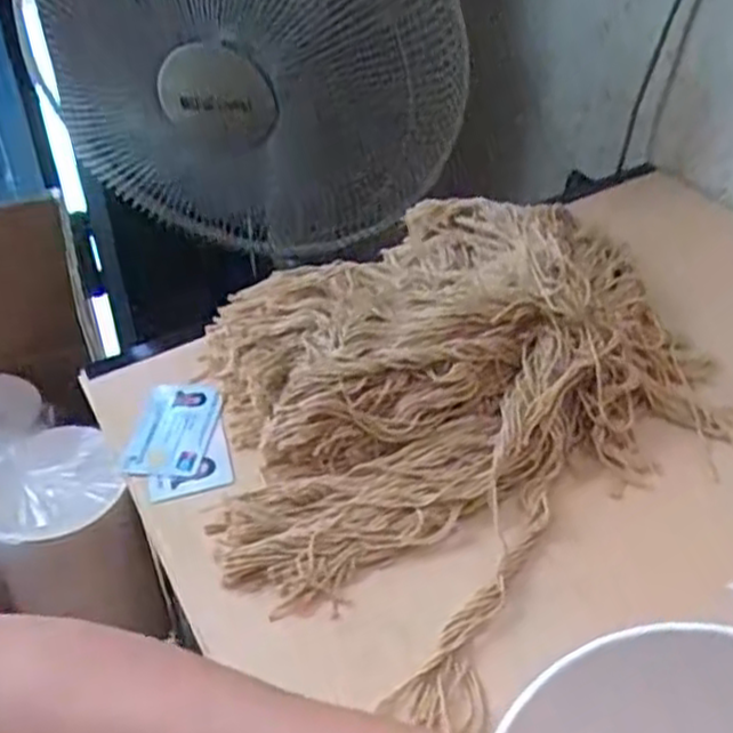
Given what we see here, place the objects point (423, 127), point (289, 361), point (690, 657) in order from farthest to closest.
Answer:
1. point (423, 127)
2. point (289, 361)
3. point (690, 657)

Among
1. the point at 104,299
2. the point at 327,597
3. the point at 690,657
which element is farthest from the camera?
the point at 104,299

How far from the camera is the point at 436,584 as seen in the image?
480mm

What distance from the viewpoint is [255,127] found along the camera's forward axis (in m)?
0.830

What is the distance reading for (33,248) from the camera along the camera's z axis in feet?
2.951

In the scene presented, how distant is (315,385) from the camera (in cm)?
55.5

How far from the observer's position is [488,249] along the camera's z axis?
67.5cm

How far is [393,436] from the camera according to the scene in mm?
546

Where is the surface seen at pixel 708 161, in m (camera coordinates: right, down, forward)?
(0.337, -0.202, 0.810)

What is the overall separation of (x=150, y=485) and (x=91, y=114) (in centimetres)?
66.8

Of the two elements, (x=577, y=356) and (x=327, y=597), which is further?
(x=577, y=356)

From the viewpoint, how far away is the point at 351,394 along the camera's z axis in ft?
1.809

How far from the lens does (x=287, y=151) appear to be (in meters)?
0.886

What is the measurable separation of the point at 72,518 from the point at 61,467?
7.5 cm

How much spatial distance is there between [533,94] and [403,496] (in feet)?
2.118

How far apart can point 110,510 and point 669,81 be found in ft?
2.382

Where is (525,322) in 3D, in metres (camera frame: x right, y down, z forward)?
(0.110, -0.030, 0.571)

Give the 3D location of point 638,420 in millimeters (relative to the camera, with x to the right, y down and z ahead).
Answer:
(186, 37, 565)

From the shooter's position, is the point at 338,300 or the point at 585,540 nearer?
the point at 585,540

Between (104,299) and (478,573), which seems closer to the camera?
(478,573)

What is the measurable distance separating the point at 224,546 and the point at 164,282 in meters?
0.722

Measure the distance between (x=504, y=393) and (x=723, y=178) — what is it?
406mm

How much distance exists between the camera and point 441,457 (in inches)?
21.09
